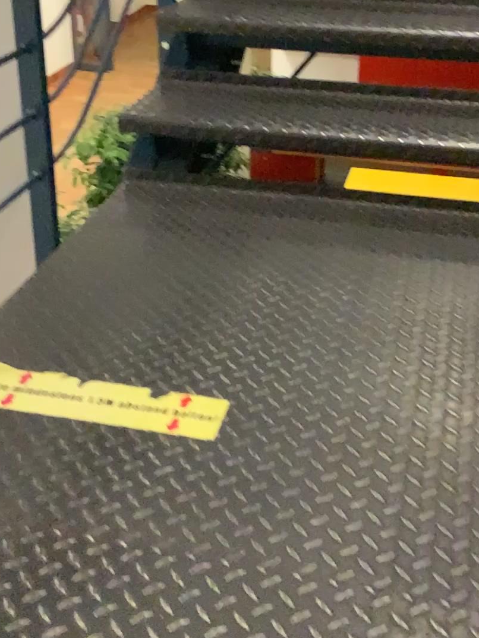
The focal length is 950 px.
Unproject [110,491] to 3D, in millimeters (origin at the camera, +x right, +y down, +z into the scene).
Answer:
(-172, 229, 1296)

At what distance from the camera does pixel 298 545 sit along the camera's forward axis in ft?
3.96

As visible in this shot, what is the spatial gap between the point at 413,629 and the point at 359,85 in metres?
1.53

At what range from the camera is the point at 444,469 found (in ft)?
4.39

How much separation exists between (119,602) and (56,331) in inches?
24.9

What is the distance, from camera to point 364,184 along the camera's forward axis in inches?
83.2

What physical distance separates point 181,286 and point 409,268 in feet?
1.48

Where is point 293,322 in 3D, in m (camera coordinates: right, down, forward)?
(0.10, 0.01, 1.69)

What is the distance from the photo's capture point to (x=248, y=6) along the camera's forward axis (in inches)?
96.5

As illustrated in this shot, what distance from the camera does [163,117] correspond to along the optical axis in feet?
7.36

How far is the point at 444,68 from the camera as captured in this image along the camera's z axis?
225 centimetres

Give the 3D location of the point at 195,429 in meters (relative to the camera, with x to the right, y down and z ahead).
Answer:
(-0.06, 0.16, 1.40)

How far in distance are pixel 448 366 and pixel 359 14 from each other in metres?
1.18

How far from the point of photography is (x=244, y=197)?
7.10 ft

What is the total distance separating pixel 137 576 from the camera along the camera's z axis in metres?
1.16

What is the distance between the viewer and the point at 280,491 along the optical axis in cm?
130
